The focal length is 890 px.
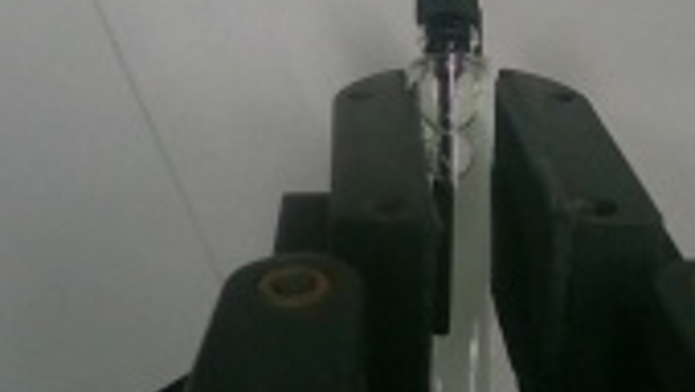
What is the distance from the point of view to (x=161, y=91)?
0.139 meters

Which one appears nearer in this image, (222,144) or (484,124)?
(484,124)

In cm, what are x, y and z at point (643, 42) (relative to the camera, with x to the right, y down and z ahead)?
(4.6, -2.4, 13.4)

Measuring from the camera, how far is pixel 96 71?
0.462 ft

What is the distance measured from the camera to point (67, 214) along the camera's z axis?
13.7cm

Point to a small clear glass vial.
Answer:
(447, 71)

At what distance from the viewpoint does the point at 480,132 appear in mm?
96

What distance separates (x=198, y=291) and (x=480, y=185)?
0.179ft

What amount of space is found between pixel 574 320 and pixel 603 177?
1.4 cm

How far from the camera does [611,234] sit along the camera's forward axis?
0.074 m

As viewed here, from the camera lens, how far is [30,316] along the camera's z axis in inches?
5.27

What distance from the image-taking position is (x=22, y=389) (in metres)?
0.132

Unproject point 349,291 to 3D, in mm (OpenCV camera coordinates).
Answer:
(0, 7, 72)

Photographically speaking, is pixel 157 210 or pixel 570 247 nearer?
pixel 570 247

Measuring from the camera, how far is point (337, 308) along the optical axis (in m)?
0.070

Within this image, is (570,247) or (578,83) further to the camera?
(578,83)

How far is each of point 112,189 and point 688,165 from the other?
0.284 feet

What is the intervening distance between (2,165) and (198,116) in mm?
31
